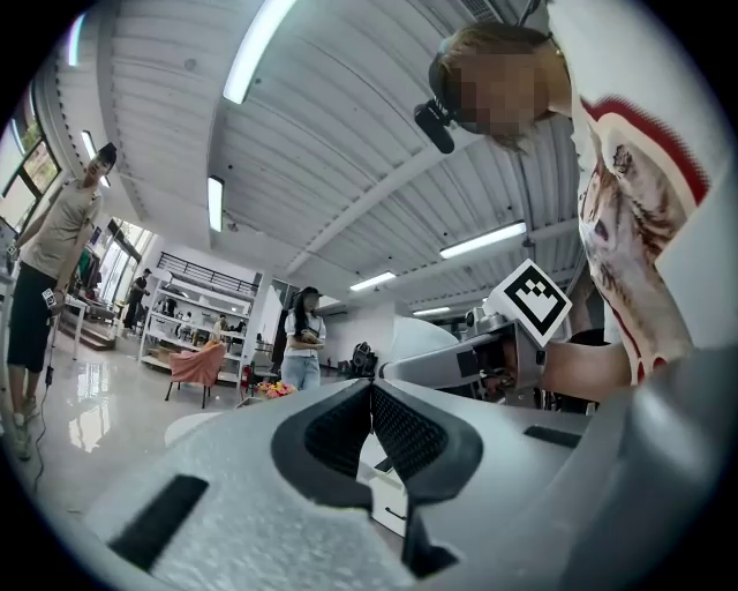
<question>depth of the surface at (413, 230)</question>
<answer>2607 mm</answer>
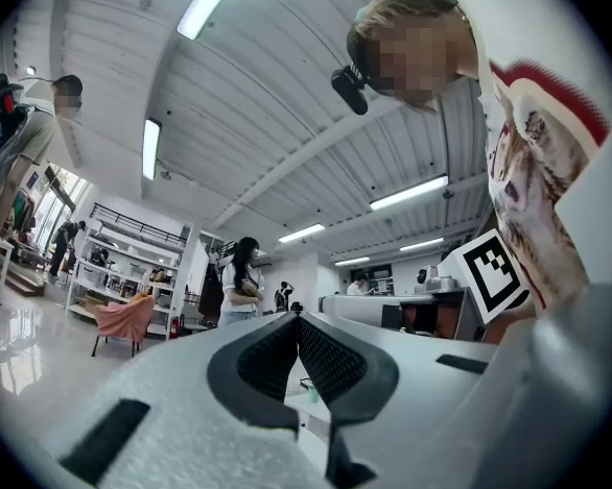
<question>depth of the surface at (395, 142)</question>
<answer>1699 mm</answer>
